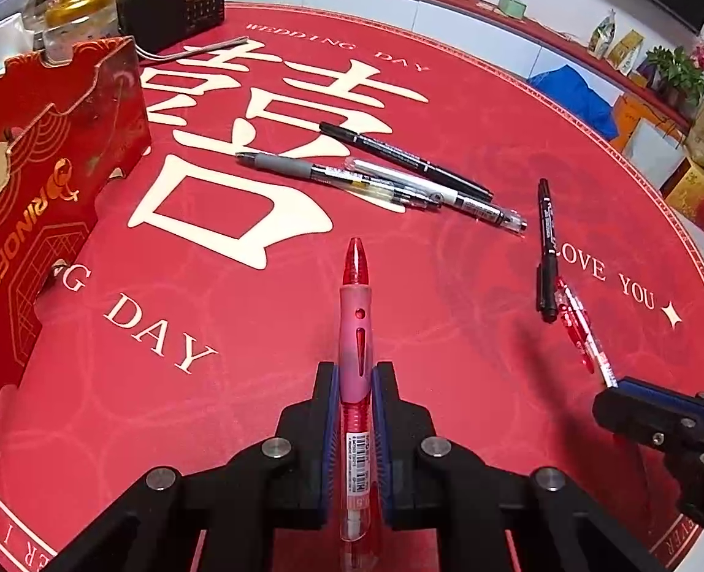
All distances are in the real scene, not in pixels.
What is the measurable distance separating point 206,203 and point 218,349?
100 mm

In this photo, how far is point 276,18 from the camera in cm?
43.9

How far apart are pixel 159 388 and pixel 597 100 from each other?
5.123 ft

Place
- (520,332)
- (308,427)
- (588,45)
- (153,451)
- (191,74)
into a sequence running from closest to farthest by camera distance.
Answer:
(308,427), (153,451), (520,332), (191,74), (588,45)

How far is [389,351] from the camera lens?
0.185 meters

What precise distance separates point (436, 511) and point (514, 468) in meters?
0.117

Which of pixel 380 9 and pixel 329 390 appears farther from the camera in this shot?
pixel 380 9

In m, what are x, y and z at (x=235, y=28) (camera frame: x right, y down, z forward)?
(-0.157, -0.344, 0.401)

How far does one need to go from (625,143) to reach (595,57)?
422mm

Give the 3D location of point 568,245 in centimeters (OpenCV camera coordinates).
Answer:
(16.3, -3.0, 25.0)

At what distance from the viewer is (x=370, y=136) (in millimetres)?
284

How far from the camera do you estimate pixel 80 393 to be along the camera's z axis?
0.477ft

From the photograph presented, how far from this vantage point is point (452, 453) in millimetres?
79

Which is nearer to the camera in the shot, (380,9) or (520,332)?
(520,332)

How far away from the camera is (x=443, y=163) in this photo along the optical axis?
279 mm

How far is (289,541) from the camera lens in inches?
5.07

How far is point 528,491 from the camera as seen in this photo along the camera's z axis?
6.8 cm
